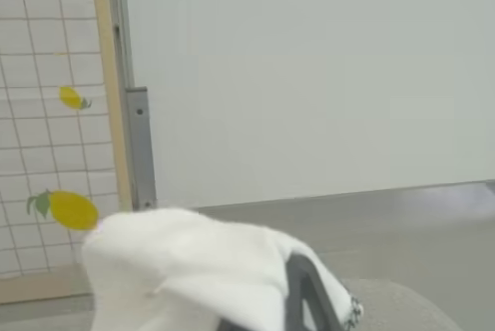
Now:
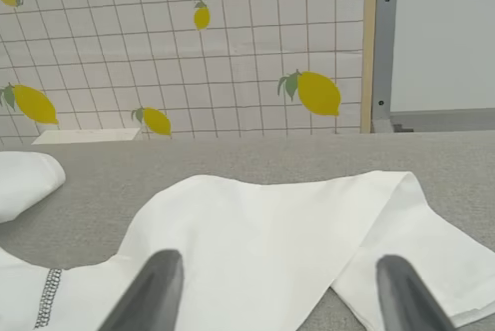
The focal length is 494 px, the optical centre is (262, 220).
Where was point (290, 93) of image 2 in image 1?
[42, 212]
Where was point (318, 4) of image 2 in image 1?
[61, 128]
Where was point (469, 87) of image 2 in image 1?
[227, 186]
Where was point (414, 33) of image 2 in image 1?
[169, 141]
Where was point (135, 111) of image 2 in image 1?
out of view
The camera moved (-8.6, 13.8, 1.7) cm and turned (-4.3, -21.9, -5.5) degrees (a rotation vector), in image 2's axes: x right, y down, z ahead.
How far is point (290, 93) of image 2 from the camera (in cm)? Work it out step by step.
Same point in image 1: (42, 212)
Lens distortion: small
With the camera's turn undone = (42, 212) rotated by (4.3, 21.9, 5.5) degrees = (246, 166)
Parallax in y = 166 - 93 = 73 px
Pixels from centre = 166 - 220 = -54 px
Depth = (focal length · move down - pixels from centre · move ahead) / parallax = (494 · 13.8 - (-54) · 1.7) / 73 = (6817.2 - (-91.8)) / 73 = 6909 / 73 = 94.6 cm
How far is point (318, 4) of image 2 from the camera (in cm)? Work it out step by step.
Same point in image 1: (61, 128)
Lens distortion: small
With the camera's turn undone = (61, 128) rotated by (4.3, 21.9, 5.5) degrees = (269, 88)
Parallax in y = 88 - 4 = 84 px
Pixels from centre = 88 - 220 = -132 px
Depth = (focal length · move down - pixels from centre · move ahead) / parallax = (494 · 13.8 - (-132) · 1.7) / 84 = (6817.2 - (-224.4)) / 84 = 7041.6 / 84 = 83.8 cm
